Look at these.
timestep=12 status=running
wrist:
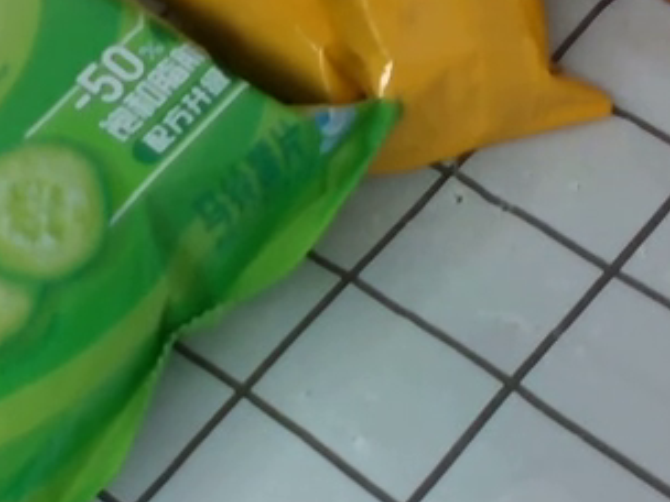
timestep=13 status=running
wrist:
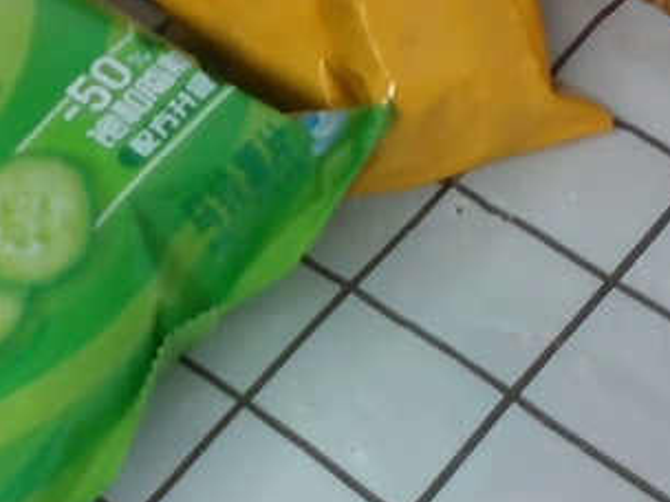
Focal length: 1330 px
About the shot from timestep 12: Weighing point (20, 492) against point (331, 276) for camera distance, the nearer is point (20, 492).
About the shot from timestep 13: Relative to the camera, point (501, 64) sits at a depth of 325 millimeters.
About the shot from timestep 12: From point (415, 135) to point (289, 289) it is 48 millimeters.
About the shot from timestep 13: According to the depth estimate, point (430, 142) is 325 millimeters from the camera.
